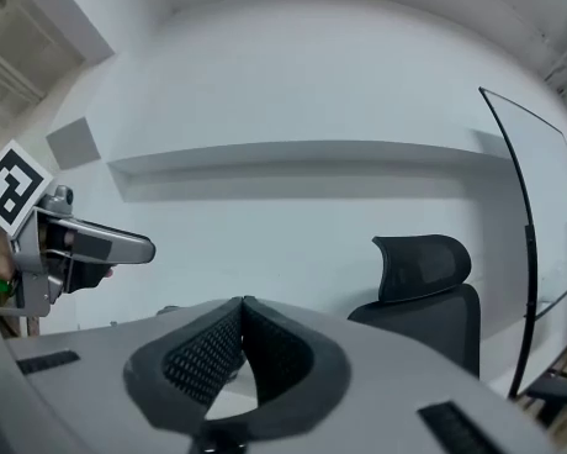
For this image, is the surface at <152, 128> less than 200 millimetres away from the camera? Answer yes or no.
No
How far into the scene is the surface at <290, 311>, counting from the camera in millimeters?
~97 millimetres
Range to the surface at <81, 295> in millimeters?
~449 millimetres
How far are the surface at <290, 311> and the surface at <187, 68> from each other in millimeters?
~1063 millimetres
